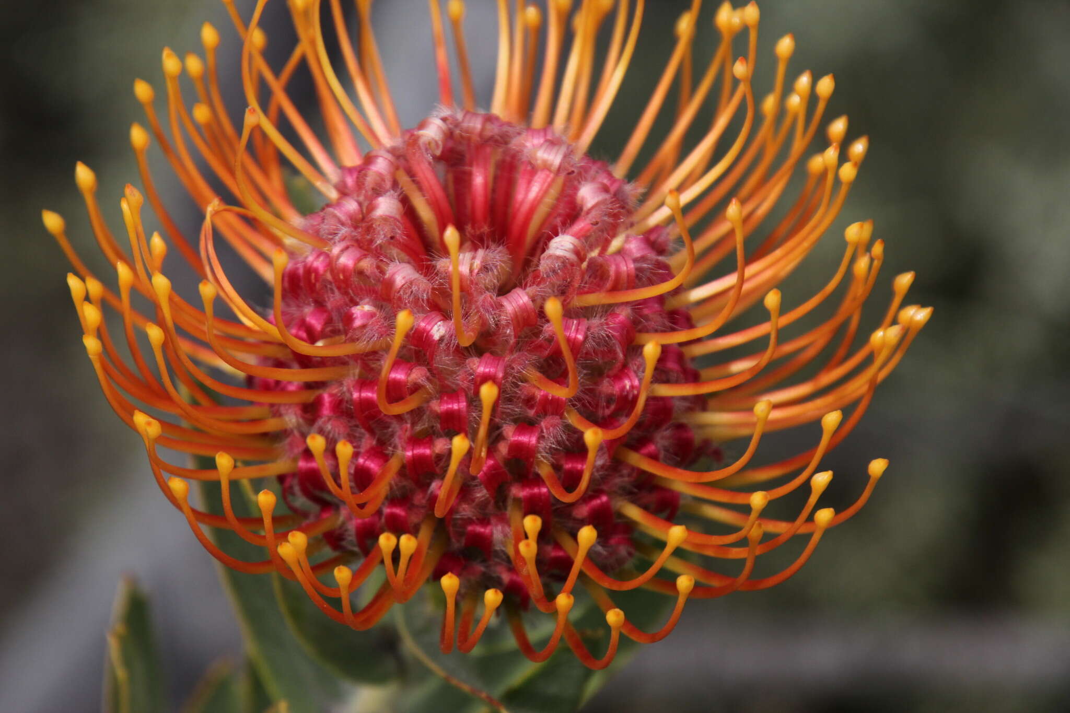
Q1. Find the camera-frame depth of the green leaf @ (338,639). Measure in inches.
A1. 6.8 inches

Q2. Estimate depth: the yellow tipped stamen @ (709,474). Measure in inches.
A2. 6.1 inches

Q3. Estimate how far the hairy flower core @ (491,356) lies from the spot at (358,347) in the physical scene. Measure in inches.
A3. 0.6 inches

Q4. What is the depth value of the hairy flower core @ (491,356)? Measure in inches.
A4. 6.1 inches

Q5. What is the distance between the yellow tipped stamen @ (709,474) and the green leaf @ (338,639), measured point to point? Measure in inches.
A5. 2.0 inches

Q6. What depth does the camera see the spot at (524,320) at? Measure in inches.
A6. 6.2 inches

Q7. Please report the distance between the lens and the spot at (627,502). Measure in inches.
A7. 6.3 inches

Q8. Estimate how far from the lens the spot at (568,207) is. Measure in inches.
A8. 6.7 inches

